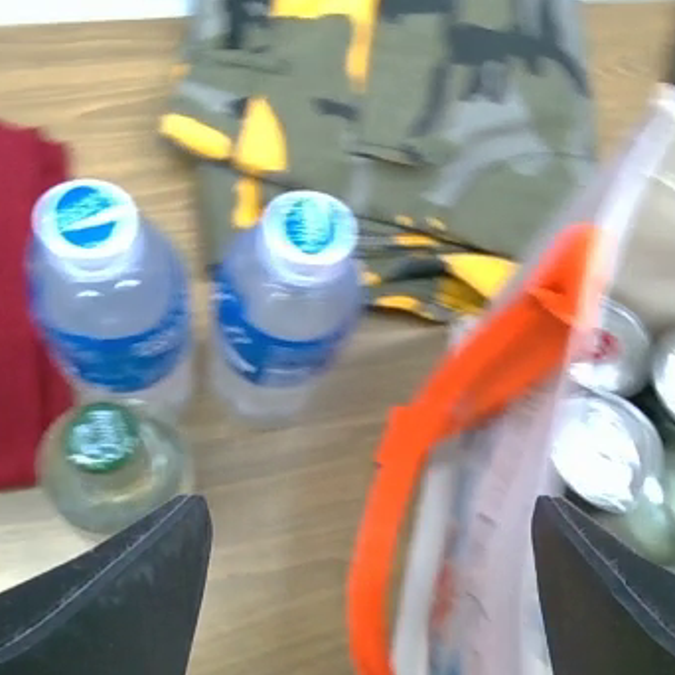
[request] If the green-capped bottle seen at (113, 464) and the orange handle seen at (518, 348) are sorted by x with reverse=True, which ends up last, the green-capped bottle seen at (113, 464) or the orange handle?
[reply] the green-capped bottle
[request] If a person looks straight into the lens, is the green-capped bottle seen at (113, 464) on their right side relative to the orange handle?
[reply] yes
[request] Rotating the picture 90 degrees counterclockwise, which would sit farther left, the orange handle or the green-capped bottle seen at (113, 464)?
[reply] the orange handle
